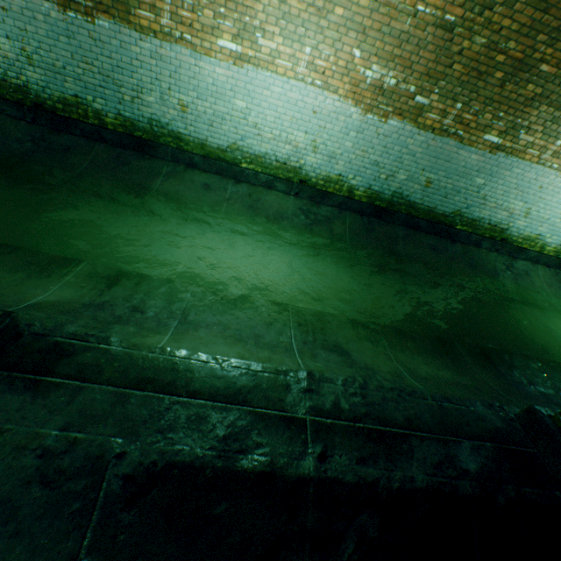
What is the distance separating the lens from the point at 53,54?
460cm

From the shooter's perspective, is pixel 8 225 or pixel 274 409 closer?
pixel 274 409

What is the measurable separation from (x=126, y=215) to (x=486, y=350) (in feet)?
19.3

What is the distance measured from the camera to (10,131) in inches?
193

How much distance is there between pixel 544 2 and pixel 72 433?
7022 mm

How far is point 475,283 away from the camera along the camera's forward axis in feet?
19.1

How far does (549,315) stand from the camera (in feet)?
19.5

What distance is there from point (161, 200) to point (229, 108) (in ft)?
6.75

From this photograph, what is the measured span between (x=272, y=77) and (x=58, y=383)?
5203 mm

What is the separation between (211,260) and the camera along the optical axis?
4.19 meters

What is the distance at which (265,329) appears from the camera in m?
3.19

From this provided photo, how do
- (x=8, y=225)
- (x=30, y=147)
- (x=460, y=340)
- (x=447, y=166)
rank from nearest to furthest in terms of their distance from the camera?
(x=8, y=225) → (x=460, y=340) → (x=30, y=147) → (x=447, y=166)

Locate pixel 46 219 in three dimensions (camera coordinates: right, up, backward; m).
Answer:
(-3.25, 0.84, -3.88)

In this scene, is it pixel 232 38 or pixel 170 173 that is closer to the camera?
pixel 232 38

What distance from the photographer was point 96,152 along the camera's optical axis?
16.9 feet

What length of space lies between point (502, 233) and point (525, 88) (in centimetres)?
300

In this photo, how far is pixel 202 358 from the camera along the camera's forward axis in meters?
2.34

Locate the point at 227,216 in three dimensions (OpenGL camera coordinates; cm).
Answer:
(-96, 115, -508)

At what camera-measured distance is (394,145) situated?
540 cm

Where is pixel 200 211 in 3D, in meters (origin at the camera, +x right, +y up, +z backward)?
(-1.42, 1.22, -4.96)

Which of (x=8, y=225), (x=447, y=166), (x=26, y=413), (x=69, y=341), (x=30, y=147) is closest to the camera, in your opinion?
(x=26, y=413)

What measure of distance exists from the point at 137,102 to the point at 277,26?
2696 mm

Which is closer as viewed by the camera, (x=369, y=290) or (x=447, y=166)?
(x=369, y=290)
